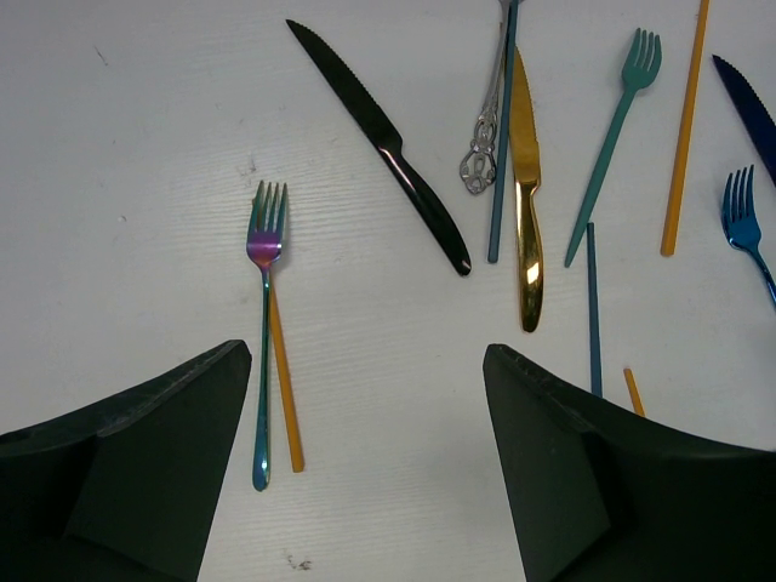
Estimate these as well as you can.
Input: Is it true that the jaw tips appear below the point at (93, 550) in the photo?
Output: No
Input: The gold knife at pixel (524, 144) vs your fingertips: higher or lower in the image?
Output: Higher
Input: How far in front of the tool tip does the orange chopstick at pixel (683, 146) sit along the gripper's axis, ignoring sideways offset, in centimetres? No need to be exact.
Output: About 21 cm
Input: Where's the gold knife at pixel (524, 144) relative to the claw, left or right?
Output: Right
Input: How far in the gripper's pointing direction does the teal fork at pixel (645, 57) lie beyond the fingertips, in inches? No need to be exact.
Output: About 10 in
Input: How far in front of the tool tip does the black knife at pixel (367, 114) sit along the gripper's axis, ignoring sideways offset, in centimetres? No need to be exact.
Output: About 22 cm
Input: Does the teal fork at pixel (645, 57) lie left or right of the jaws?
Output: Right
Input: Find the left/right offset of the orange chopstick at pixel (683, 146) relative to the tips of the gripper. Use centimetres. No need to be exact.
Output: 21 cm to the right
